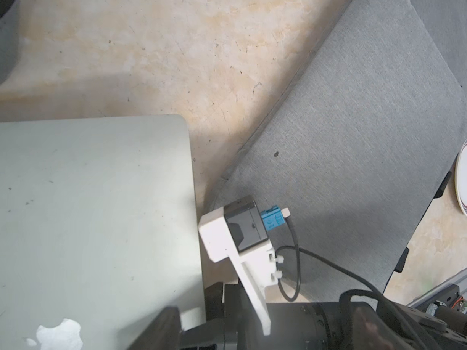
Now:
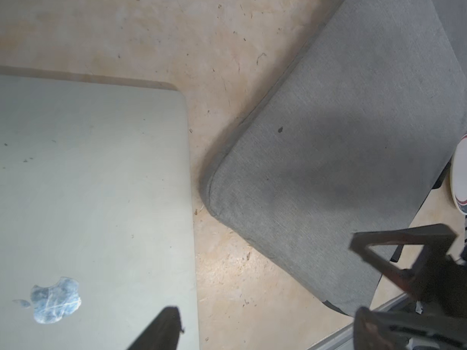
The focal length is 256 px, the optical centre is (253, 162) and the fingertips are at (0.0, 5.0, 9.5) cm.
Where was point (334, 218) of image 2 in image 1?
[333, 233]
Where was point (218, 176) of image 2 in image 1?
[219, 201]
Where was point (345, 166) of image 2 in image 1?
[342, 183]
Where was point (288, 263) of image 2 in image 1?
[291, 277]
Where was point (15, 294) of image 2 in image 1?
[23, 333]
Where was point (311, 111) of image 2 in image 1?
[305, 134]
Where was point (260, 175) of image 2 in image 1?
[258, 197]
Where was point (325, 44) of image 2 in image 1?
[316, 71]
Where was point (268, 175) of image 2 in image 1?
[267, 196]
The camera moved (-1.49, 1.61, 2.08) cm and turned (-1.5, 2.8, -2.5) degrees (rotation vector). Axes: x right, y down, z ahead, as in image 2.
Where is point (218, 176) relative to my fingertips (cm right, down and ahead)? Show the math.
In image 1: (219, 201)
Lens distortion: small, but non-square pixels can throw off triangulation
Estimated depth ≈ 23.0 cm
Right of the camera = (x − centre x) × depth ÷ focal length = (218 − 253) × 23.0 ÷ 256 = -3.1 cm
Down from the camera = (y − centre y) × depth ÷ focal length = (176 − 162) × 23.0 ÷ 256 = 1.3 cm
From the fingertips = (right, down, depth) − fingertips = (-3.1, 1.3, 23.0) − (0.0, 5.0, 9.5) = (-3.1, -3.7, 13.5) cm
Would the fingertips close on that exact spot? no
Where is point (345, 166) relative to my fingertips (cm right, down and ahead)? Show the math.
In image 1: (342, 183)
Lens distortion: small
With the camera's turn undone = (342, 183) rotated by (1.5, -2.8, 2.5) degrees = (327, 180)
Shift in x = 327 − 345 = -18 px
Pixels from centre = 327 − 253 = 74 px
Depth = (focal length × move right − pixels from centre × move ahead) ÷ shift = (256 × (-1.49) − 74 × 2.08) ÷ (-18) = (-381.44 − 153.92) ÷ (-18) = -535.36 ÷ (-18) = 29.7 cm
Right of the camera = (x − centre x) × depth ÷ focal length = (345 − 253) × 29.7 ÷ 256 = 10.7 cm
Down from the camera = (y − centre y) × depth ÷ focal length = (166 − 162) × 29.7 ÷ 256 = 0.5 cm
From the fingertips = (right, down, depth) − fingertips = (10.7, 0.5, 29.7) − (0.0, 5.0, 9.5) = (10.7, -4.5, 20.2) cm
Would the fingertips close on that exact spot? no
